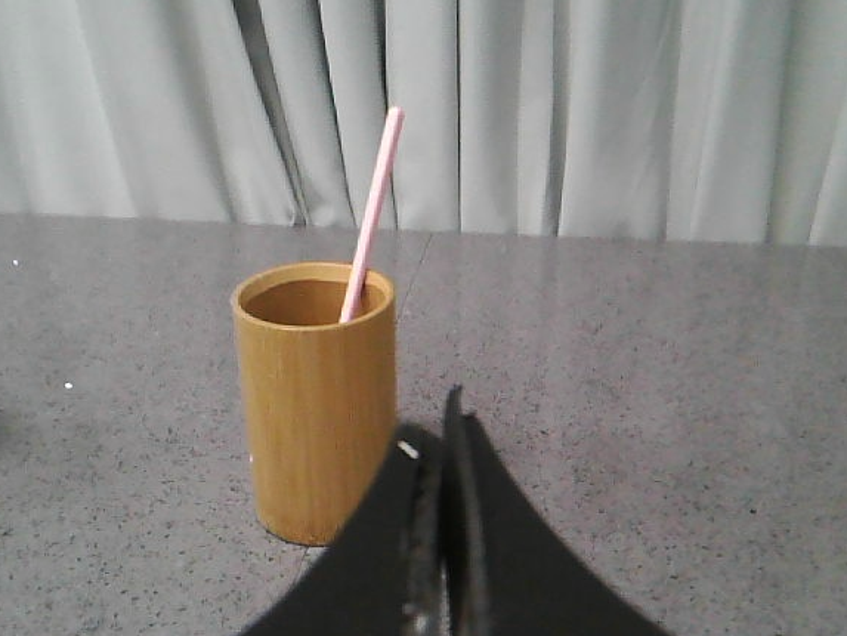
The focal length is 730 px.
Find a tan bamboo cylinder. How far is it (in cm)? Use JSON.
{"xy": [315, 401], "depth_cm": 34.7}
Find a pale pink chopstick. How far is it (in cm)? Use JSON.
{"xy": [373, 213], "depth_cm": 37.5}
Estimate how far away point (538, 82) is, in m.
0.745
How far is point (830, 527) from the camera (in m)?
0.396
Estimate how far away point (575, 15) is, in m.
0.709
